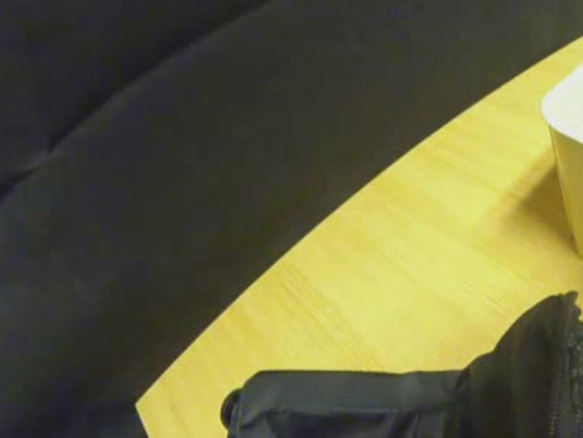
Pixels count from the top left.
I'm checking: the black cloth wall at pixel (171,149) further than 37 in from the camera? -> no
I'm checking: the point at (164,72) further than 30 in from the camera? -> no
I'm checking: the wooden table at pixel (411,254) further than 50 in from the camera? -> no
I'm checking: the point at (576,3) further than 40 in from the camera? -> no
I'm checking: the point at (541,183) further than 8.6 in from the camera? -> yes
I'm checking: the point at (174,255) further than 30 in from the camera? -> no
